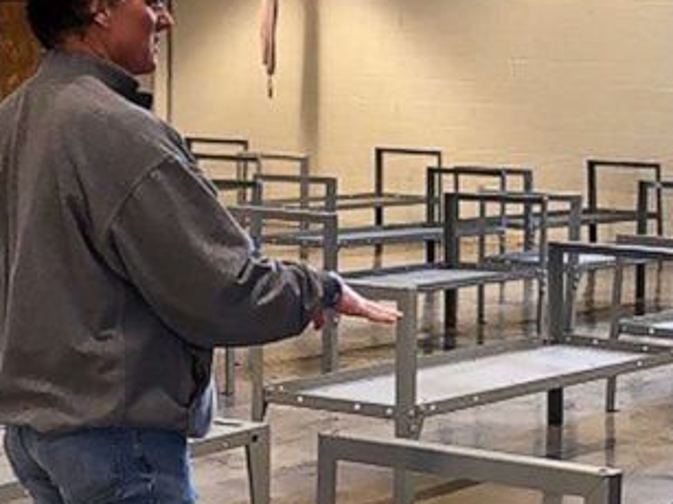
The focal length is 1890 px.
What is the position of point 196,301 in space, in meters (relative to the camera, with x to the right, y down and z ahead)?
(-0.18, 0.06, 2.47)

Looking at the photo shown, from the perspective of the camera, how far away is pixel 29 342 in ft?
8.32

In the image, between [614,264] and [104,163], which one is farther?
[614,264]

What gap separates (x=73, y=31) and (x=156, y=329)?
0.42m

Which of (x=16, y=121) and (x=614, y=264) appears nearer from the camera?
(x=16, y=121)

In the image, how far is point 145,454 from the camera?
2559 millimetres

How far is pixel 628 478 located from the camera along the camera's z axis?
220 inches

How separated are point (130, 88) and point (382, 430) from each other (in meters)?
4.14

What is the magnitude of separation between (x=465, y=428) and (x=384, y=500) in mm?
1340

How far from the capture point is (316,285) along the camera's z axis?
8.56 ft

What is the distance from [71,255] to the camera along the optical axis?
251cm

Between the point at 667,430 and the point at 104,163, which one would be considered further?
the point at 667,430

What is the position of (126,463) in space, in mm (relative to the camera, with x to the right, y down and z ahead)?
(-273, 278, 2544)

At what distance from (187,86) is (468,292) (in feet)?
19.7

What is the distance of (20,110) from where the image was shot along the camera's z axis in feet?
8.47

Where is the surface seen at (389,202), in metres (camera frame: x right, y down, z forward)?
(0.28, -0.26, 10.00)

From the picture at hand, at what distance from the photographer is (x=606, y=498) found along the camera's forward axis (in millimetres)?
2793

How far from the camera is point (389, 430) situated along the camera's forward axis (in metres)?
6.62

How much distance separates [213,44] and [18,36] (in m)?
1.54

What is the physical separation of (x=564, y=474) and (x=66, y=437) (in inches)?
30.8

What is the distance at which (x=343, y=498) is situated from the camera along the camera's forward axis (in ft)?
18.4
